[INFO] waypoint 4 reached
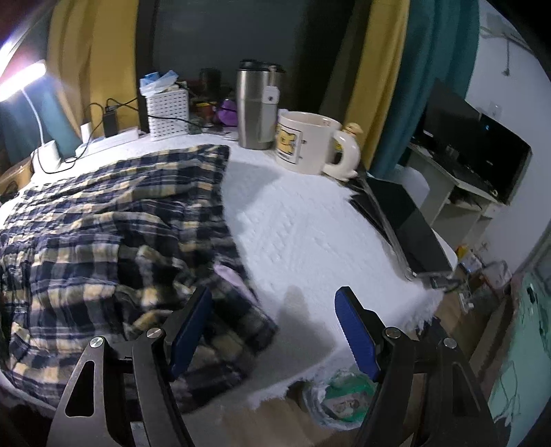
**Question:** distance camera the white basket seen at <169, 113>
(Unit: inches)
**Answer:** Approx. 15 inches

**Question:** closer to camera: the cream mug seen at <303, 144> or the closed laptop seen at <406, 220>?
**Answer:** The closed laptop

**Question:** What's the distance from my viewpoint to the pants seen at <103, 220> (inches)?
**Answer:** Approx. 6 inches

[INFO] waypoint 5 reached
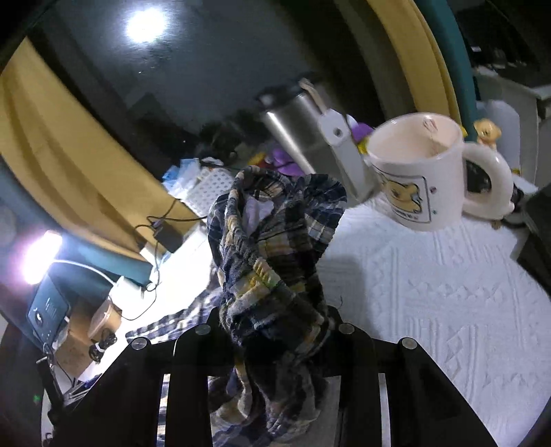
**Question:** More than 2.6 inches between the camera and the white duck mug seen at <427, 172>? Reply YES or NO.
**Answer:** YES

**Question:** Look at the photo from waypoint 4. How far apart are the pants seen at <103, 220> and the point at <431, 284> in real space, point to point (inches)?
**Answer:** Approx. 13 inches

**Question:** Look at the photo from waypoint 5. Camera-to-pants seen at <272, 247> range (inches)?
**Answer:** Approx. 4 inches

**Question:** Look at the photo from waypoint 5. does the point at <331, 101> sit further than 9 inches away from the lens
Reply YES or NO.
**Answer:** NO

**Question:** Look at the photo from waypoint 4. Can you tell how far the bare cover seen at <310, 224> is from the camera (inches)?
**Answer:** Approx. 9 inches

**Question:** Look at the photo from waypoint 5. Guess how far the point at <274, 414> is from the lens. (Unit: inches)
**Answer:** Approx. 3 inches

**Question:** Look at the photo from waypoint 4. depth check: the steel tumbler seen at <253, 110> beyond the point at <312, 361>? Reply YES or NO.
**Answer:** YES

